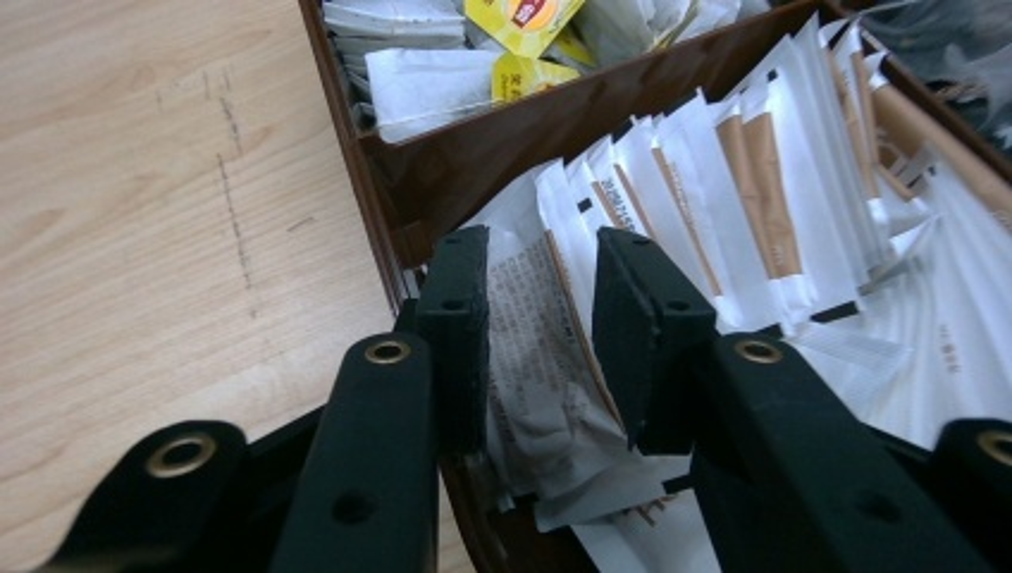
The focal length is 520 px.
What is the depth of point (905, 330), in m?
0.094
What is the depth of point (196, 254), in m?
0.180
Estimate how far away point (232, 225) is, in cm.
18.4
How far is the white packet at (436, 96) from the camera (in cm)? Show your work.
Real size: about 3.2 cm
Edges: (373, 96), (490, 96)
Apparent size = 490 - 373 = 117 px
Distance from the camera = focal length * real size / apparent size = 520 * 3.2 / 117 = 14.2 cm
